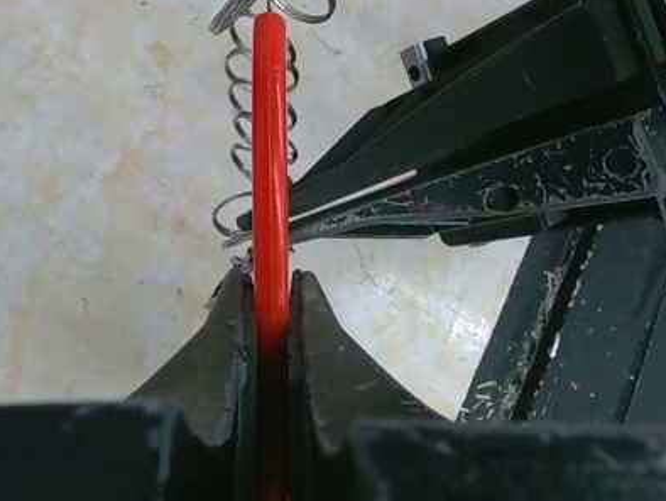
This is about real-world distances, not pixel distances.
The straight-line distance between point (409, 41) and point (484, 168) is 0.305 metres.
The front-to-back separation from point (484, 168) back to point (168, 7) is 0.227 metres.
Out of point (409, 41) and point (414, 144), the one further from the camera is point (409, 41).
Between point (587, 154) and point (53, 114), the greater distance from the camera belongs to point (53, 114).
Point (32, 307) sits 0.358 metres from the camera.
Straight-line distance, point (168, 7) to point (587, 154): 0.324 metres.
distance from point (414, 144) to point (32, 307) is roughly 0.261 metres
